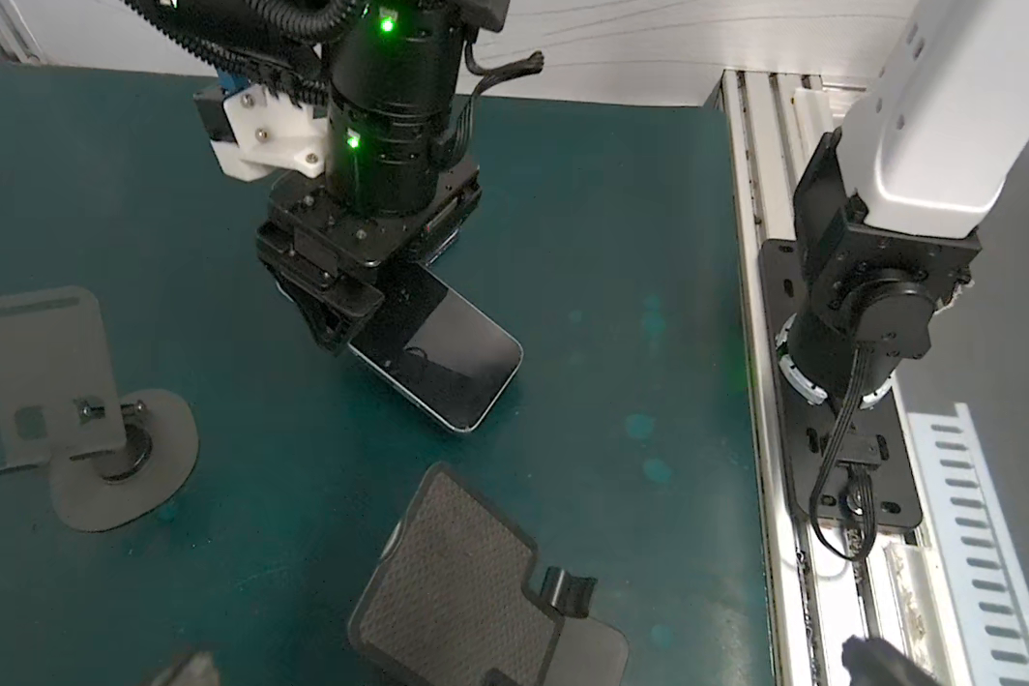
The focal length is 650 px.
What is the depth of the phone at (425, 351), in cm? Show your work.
Physical size ~ 6.6 cm
Opposite edges: (397, 388), (466, 300)
Apparent size = sqrt((466 - 397)**2 + (388 - 300)**2) = 112 px
Depth = focal length * physical size / apparent size = 650 * 6.6 / 112 = 38.3 cm
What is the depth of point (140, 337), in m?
0.437
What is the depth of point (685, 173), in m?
0.528
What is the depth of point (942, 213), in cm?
27.9
